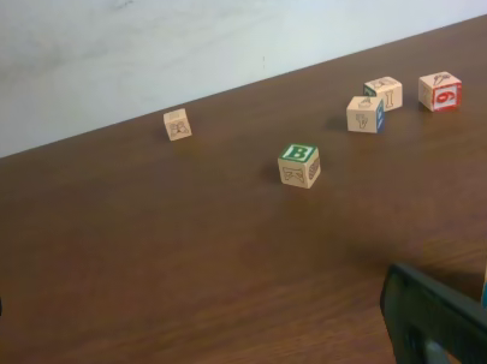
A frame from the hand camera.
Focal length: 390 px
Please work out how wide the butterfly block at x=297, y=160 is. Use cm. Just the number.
3.9

